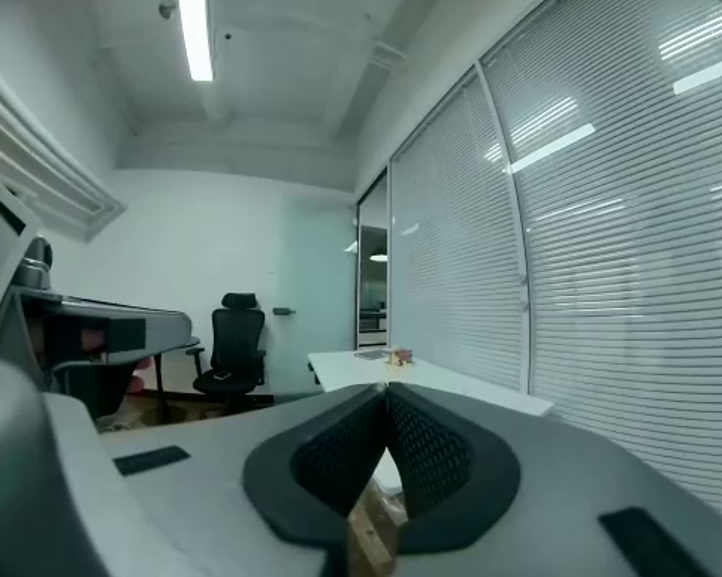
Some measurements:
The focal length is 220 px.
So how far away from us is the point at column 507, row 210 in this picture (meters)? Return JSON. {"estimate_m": 0.780}
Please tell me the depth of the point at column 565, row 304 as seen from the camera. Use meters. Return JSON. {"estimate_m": 0.553}
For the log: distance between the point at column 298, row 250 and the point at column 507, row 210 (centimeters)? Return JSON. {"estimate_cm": 215.6}
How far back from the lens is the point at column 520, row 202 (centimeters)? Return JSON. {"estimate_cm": 70.5}
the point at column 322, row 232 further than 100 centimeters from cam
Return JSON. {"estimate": true}
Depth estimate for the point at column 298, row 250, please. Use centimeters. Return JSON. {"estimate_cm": 248.6}
